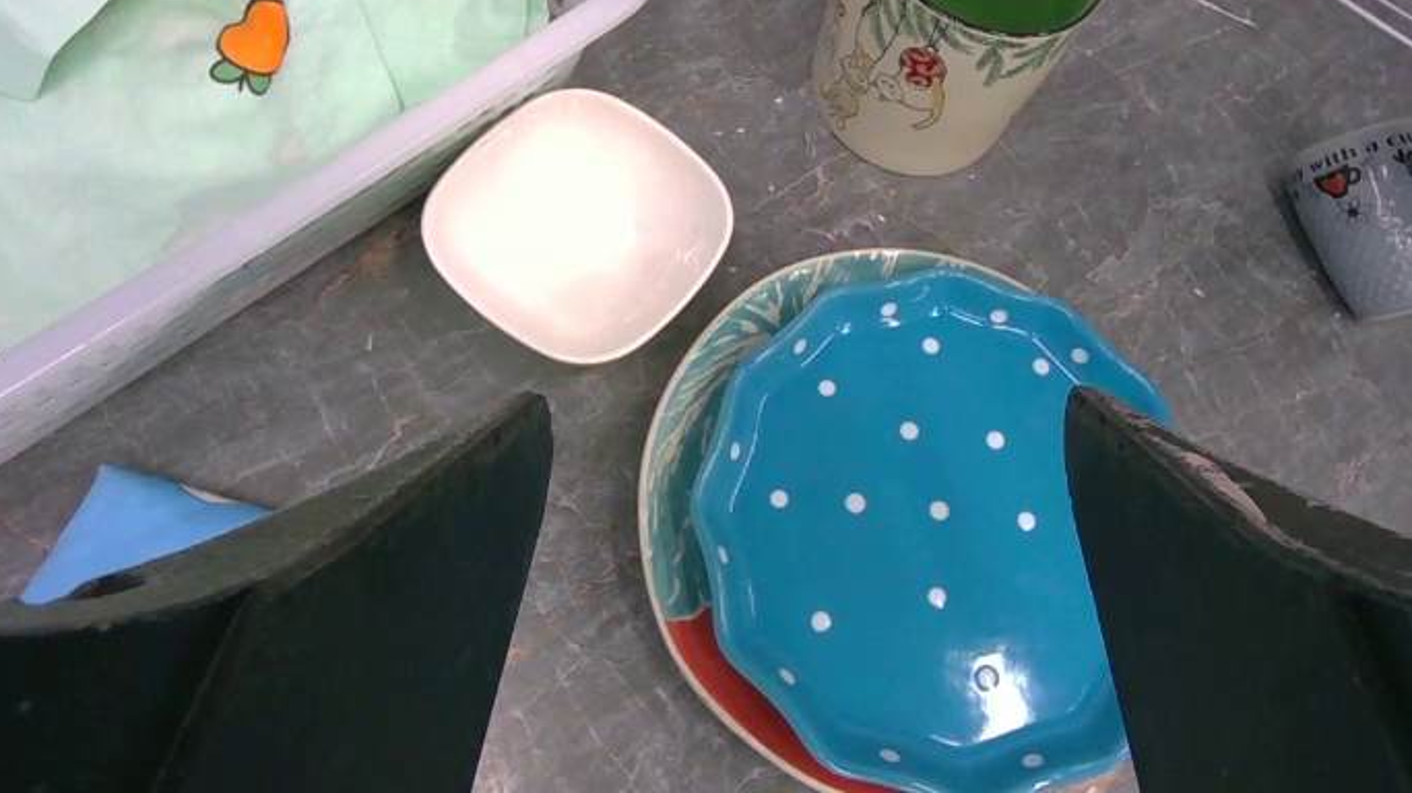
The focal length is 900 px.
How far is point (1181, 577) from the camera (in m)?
0.10
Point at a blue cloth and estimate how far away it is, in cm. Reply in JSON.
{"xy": [141, 519], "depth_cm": 30.0}
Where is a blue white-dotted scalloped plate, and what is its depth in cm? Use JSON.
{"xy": [907, 618], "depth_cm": 32.8}
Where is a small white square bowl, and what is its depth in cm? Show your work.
Location: (579, 209)
Endpoints: (493, 322), (661, 126)
Apparent size = √((661 - 493)² + (322 - 126)²) = 258 px
Real size ≈ 10.2 cm
Depth = focal length × real size / apparent size = 900 × 10.2 / 258 = 35.6 cm
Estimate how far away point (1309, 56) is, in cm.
51.9
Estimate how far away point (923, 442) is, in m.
0.35
